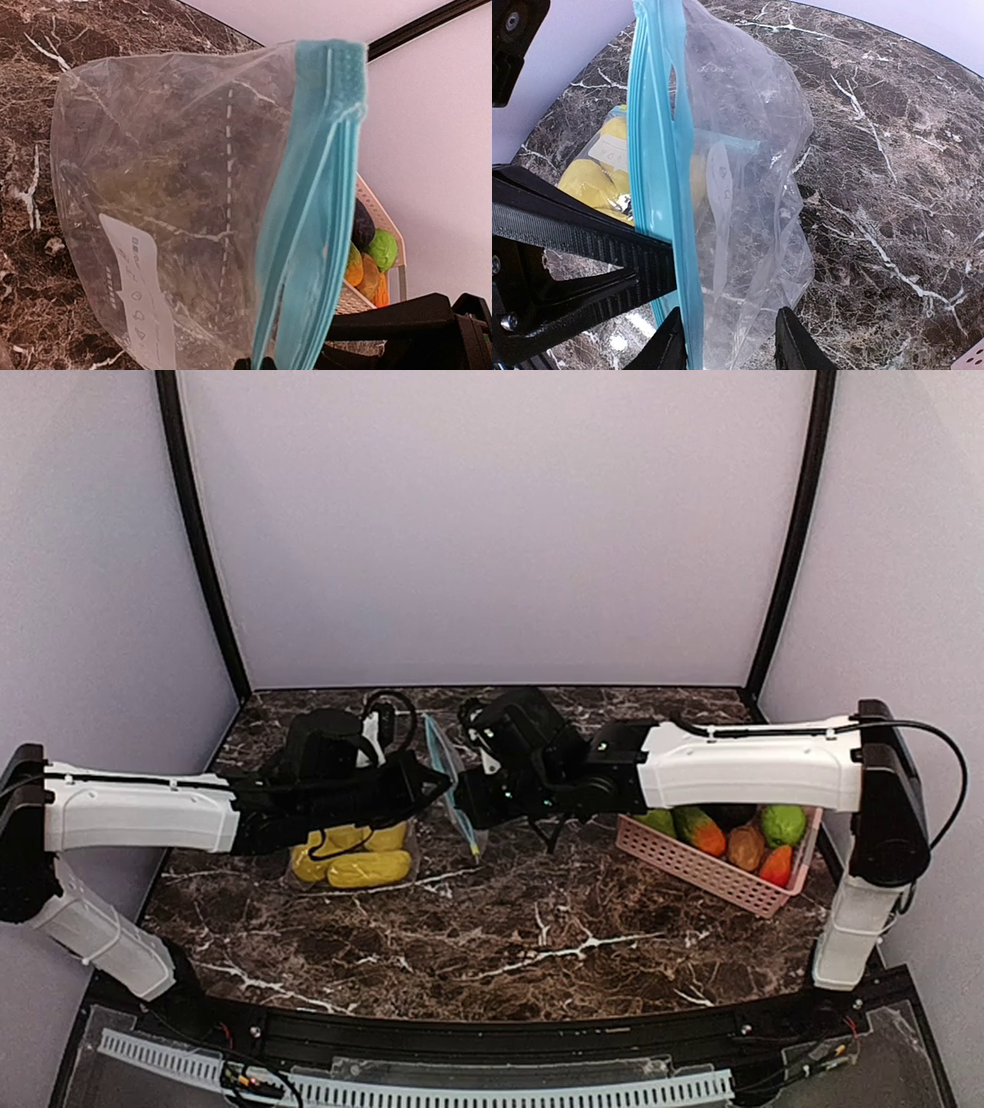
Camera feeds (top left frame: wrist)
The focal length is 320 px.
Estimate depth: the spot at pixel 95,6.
~32.0 cm
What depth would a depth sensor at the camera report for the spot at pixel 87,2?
~31.2 cm
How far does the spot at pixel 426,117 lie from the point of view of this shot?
~65.9 cm
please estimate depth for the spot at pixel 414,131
~67.5 cm
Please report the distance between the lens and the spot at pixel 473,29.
~57.7 cm
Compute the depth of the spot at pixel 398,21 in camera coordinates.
~65.4 cm
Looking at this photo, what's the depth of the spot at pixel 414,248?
~65.2 cm
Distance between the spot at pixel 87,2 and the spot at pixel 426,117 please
~69.8 cm
